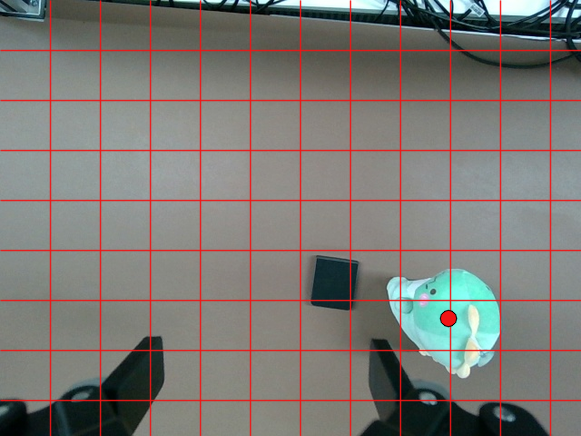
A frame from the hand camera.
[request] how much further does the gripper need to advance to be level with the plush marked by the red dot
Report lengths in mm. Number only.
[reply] 249
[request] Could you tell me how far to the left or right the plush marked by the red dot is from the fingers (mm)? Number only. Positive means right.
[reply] 202
